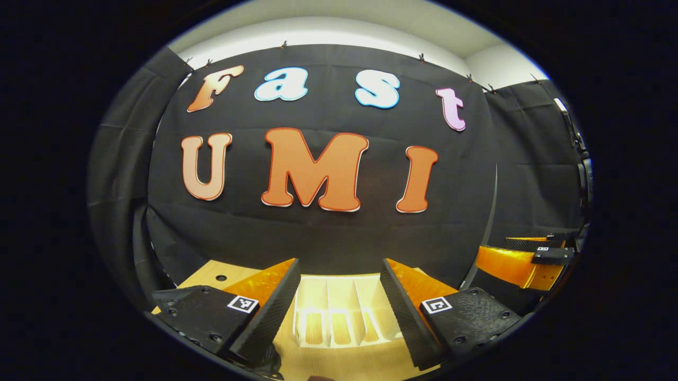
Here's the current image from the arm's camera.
the surface at (436, 148) depth ... 64.7 cm
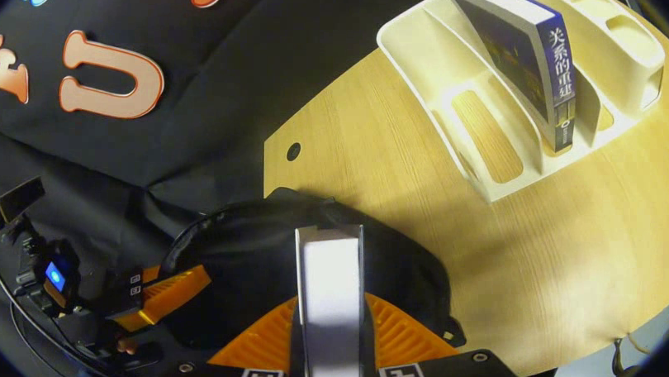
the cream bookshelf near (452, 66) depth ... 33.4 cm
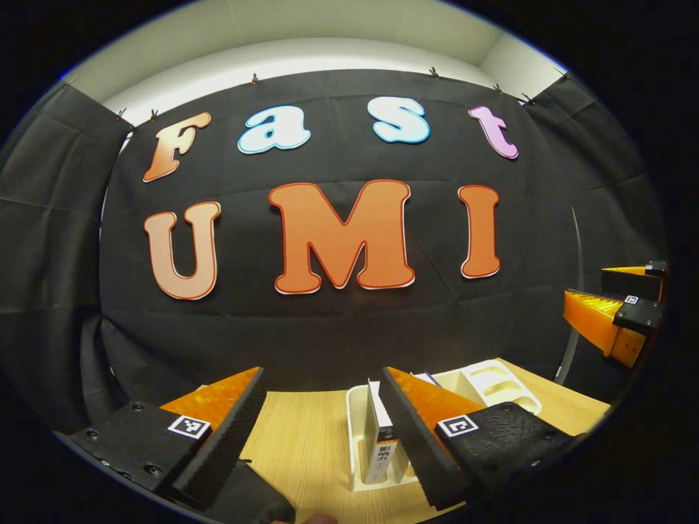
the surface at (240, 303) depth ... 60.1 cm
